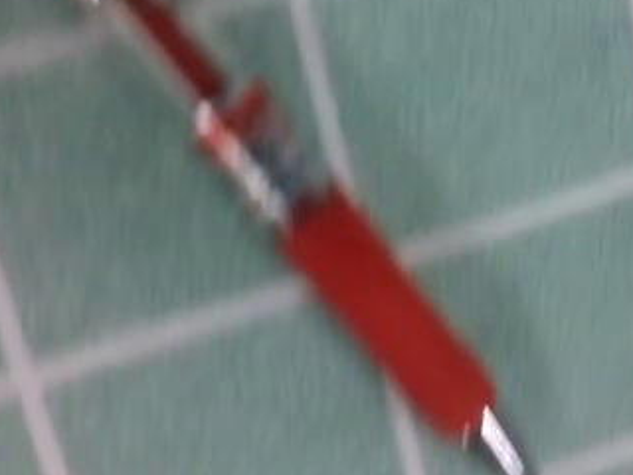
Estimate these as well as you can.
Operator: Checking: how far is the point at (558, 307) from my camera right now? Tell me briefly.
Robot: Roughly 7.4 inches.
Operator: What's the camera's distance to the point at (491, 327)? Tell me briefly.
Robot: About 7.3 inches.
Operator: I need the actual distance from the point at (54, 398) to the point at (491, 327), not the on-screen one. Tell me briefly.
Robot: Somewhere around 2.6 inches.
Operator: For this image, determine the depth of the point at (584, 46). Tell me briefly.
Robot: The point at (584, 46) sits about 7.0 inches away.
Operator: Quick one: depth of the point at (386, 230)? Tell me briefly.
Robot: I'd say 7.0 inches.
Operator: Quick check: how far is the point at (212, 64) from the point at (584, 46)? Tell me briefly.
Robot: It comes to 2.2 inches.
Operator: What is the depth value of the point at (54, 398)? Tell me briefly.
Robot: The depth is 6.7 inches.
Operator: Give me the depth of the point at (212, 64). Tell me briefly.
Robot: 6.4 inches, roughly.
